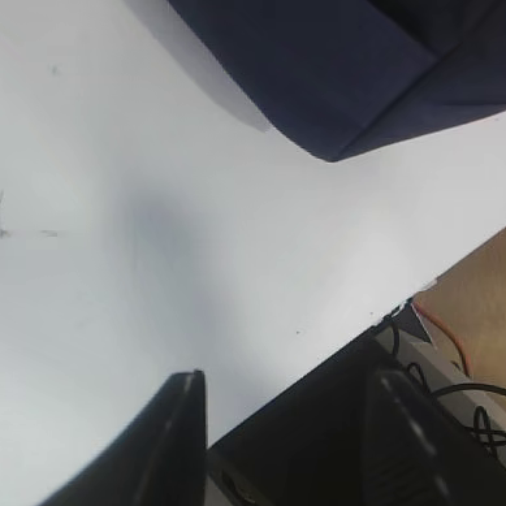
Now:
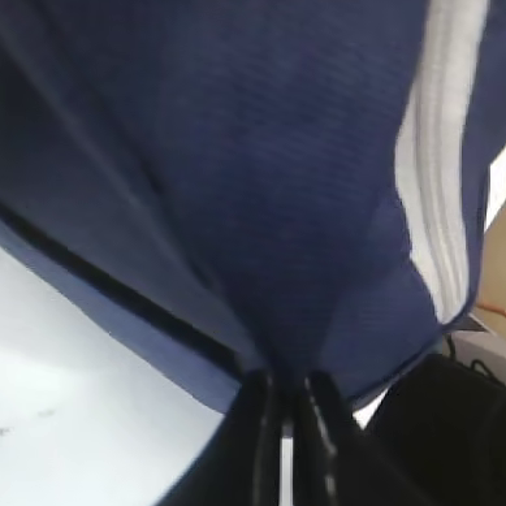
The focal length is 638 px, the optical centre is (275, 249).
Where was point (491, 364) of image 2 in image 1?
[425, 370]
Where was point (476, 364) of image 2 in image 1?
[413, 367]
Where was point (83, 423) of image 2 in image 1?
[79, 254]
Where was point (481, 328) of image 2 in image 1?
[428, 339]
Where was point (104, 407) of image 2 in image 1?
[103, 248]
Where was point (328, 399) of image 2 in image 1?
on the gripper
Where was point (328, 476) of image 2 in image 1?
on the gripper
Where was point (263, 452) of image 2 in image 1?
on the gripper
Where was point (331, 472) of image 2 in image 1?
on the gripper
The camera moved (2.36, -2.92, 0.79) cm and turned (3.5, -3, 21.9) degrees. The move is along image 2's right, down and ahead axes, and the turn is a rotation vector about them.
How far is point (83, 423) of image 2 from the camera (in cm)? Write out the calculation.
Match in image 1: (79, 254)
Lens distortion: small
Corrected for the turn = (79, 254) rotated by (-3.5, 3, -21.9) degrees = (136, 358)
Shift in y = 358 - 423 = -65 px
Pixels from centre = 358 - 249 = 109 px
Depth = (focal length * move down - pixels from centre * move ahead) / shift = (638 * (-2.92) - 109 * 0.79) / (-65) = (-1862.96 - 86.11) / (-65) = -1949.07 / (-65) = 30.0 cm
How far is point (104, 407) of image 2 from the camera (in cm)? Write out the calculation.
Match in image 1: (103, 248)
Lens distortion: small
Corrected for the turn = (103, 248) rotated by (-3.5, 3, -21.9) degrees = (156, 343)
Shift in y = 343 - 407 = -64 px
Pixels from centre = 343 - 249 = 94 px
Depth = (focal length * move down - pixels from centre * move ahead) / shift = (638 * (-2.92) - 94 * 0.79) / (-64) = (-1862.96 - 74.26) / (-64) = -1937.22 / (-64) = 30.3 cm
